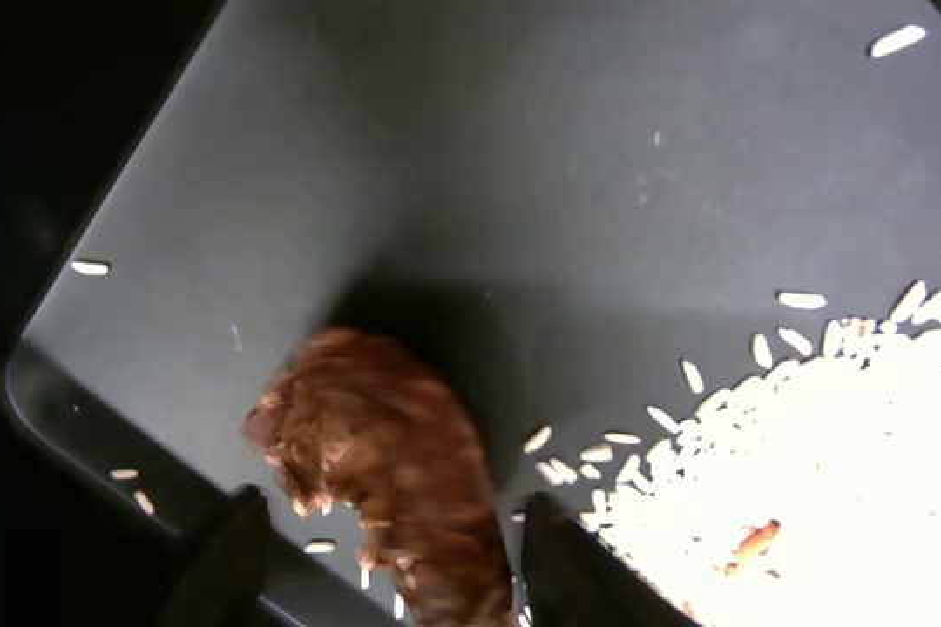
1. To reach the rice from the image centre, should the gripper move towards or away from the image's right edge?
towards
2. Which way, right or left, should a helper shove the rice, as seen by the camera, so the gap between it and the gripper grows?
right
